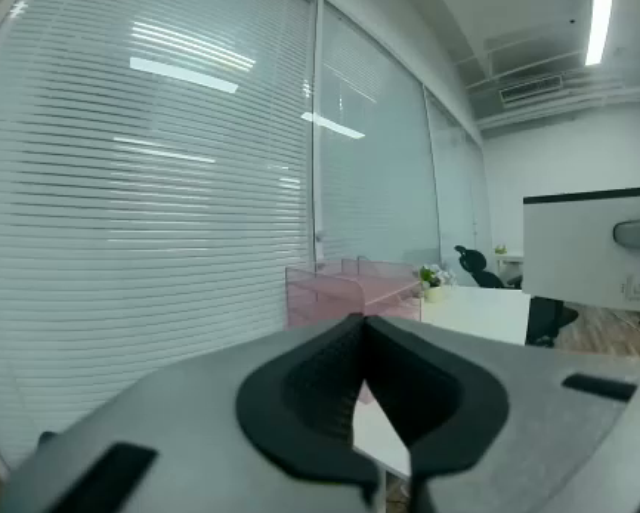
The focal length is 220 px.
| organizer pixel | (345, 286) |
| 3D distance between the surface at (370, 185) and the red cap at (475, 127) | can't see any red cap |
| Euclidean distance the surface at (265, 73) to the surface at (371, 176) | 62.8 centimeters |
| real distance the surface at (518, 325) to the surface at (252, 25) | 149.0 centimeters |
